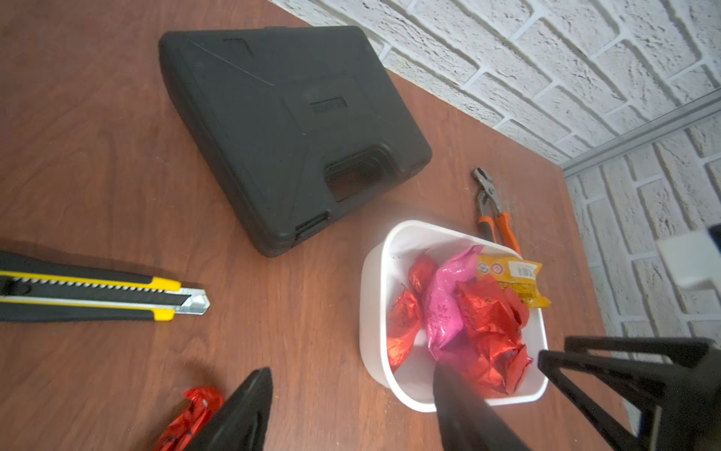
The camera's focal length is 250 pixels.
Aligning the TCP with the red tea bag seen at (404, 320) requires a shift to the right.
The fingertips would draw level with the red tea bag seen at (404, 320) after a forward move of 0.143 m.
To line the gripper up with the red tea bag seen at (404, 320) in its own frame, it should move 0.053 m right and 0.118 m down.
